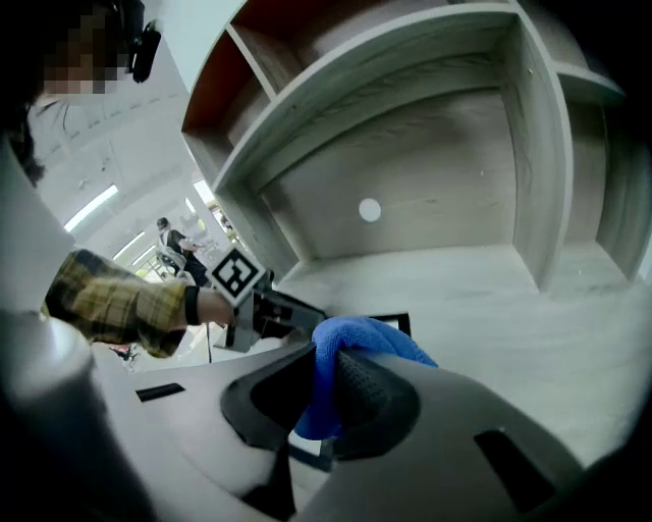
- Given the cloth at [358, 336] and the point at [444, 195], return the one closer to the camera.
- The cloth at [358, 336].
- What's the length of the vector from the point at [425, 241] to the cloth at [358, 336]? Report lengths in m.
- 0.302 metres.
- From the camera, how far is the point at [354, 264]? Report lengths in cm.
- 39.1 centimetres.
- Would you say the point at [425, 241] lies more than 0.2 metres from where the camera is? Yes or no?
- Yes.
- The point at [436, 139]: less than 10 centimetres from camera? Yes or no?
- No.
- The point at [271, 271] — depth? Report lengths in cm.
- 26.7 centimetres.
